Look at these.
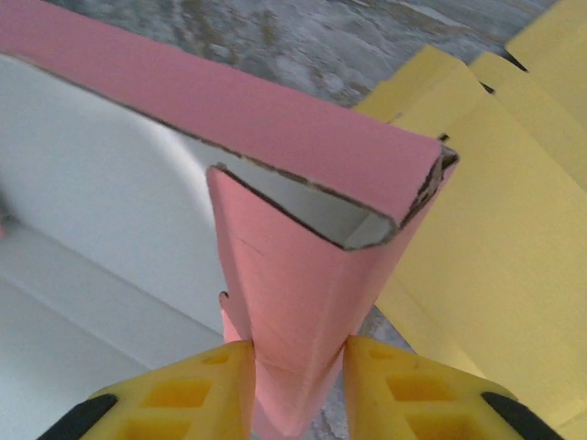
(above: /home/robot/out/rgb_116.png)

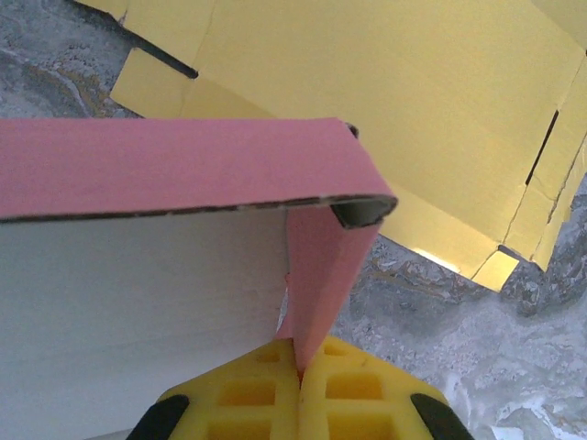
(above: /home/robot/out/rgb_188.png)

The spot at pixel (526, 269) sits 24.3 cm from the camera.
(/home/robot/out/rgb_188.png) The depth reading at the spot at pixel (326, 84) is 17.1 cm.
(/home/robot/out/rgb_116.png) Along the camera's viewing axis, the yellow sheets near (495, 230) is 24.2 cm out.
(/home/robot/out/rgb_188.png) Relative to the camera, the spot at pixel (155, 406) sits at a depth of 6.1 cm.
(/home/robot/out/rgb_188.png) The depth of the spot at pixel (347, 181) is 4.6 cm.
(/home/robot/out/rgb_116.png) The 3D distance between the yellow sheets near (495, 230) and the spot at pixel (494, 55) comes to 12.7 cm.
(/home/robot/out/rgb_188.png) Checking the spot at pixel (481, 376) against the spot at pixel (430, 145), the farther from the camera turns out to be the spot at pixel (481, 376).
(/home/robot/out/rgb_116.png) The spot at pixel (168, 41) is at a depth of 28.5 cm.
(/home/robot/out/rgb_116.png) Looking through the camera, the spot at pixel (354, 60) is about 27.8 cm away.
